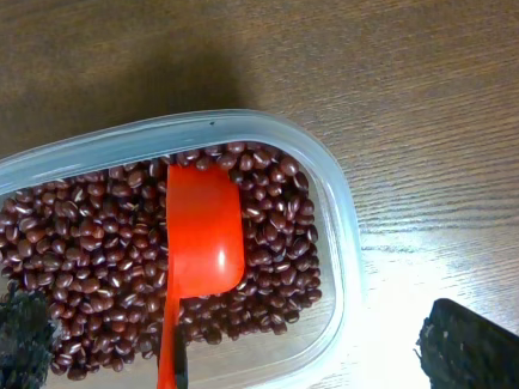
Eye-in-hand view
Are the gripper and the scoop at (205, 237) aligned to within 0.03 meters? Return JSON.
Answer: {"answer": true}
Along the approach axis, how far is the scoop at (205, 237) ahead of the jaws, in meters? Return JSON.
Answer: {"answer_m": 0.049}
